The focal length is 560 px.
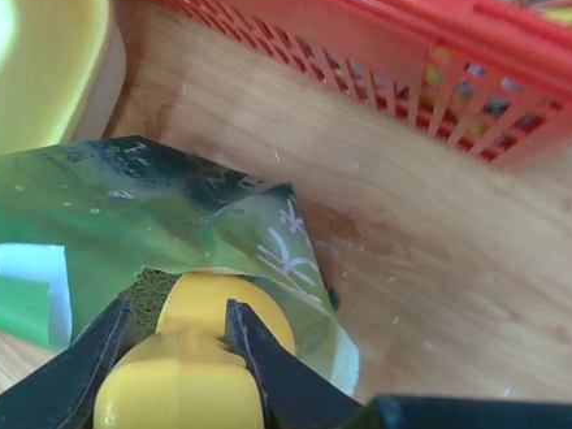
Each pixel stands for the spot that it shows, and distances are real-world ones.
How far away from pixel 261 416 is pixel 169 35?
0.44 m

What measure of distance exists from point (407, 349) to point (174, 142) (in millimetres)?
236

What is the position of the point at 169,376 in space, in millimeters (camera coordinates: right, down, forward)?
(-17, 24, 80)

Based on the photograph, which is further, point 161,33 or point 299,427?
point 161,33

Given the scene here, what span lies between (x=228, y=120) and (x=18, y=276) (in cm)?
30.4

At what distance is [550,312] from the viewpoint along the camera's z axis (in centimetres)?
38.7

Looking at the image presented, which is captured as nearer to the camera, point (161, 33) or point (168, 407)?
point (168, 407)

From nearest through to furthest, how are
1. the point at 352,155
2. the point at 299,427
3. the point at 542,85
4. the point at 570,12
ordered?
the point at 299,427 → the point at 542,85 → the point at 570,12 → the point at 352,155

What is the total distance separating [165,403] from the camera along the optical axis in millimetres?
77

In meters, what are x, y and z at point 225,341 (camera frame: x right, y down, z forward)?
(-0.013, 0.027, 0.119)

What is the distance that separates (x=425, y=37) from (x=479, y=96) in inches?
3.34

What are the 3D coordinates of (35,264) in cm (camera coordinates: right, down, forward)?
(-7.8, 1.5, 16.4)

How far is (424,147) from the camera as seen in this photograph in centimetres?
41.8

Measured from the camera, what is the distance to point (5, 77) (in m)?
0.33

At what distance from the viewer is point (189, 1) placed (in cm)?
39.7

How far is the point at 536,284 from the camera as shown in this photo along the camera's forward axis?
39.1 centimetres

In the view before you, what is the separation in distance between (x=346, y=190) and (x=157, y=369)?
0.35m

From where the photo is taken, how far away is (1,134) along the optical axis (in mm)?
345

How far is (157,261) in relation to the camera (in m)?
0.19

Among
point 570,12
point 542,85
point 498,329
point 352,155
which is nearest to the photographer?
point 542,85

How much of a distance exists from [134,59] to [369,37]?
26.9 centimetres

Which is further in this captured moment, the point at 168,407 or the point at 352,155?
the point at 352,155

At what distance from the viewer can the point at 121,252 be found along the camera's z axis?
7.38 inches
